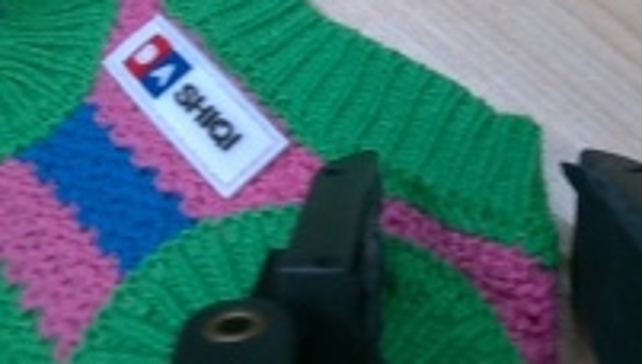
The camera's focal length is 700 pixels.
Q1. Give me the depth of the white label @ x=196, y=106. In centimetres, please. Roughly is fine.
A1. The camera is 11 centimetres from the white label @ x=196, y=106.

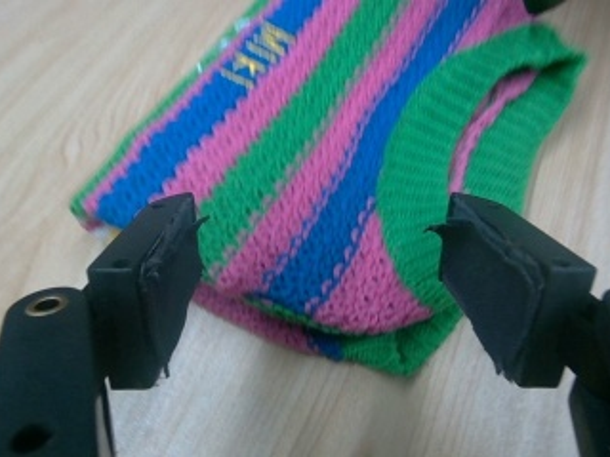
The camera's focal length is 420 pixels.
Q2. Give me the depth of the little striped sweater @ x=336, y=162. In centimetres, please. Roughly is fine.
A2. The camera is 14 centimetres from the little striped sweater @ x=336, y=162.

